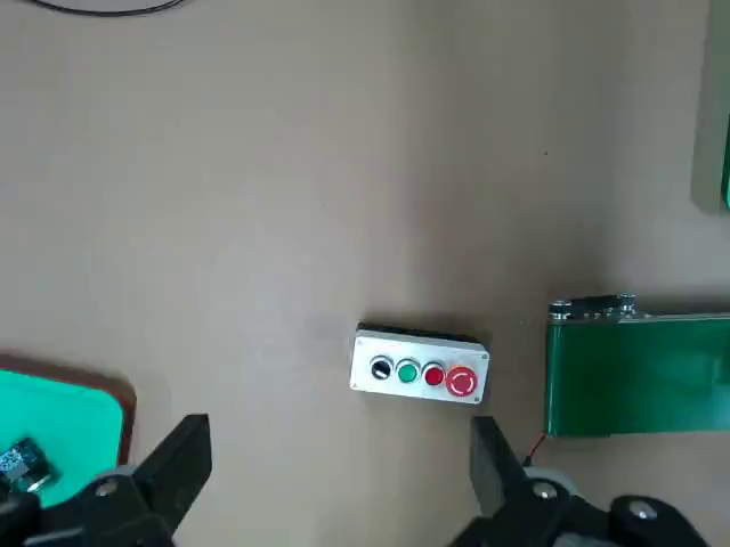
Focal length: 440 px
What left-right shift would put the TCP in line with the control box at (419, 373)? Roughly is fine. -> It comes to 7 cm to the right.
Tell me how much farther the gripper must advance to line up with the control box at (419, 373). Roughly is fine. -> About 38 cm along the axis.
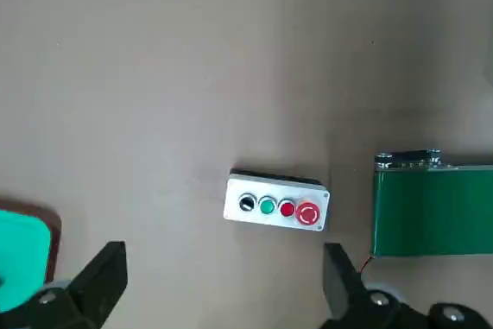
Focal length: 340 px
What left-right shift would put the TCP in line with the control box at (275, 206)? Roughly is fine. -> It comes to 5 cm to the right.
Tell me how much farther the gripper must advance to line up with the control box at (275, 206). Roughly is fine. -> About 38 cm along the axis.
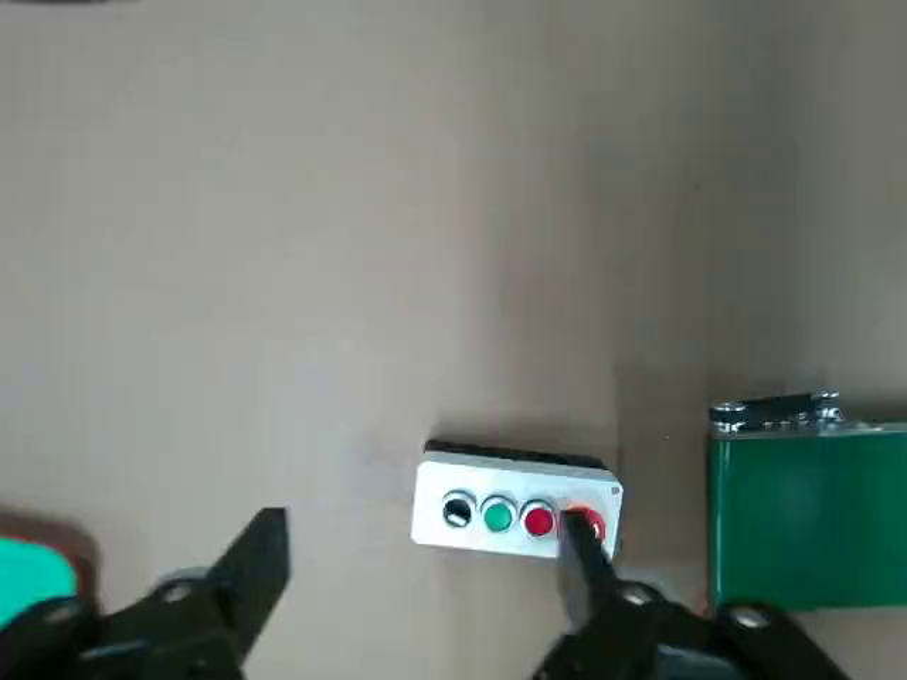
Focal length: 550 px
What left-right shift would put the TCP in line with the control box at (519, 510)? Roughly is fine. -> It comes to 6 cm to the right.
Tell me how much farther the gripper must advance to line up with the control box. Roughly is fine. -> About 29 cm along the axis.
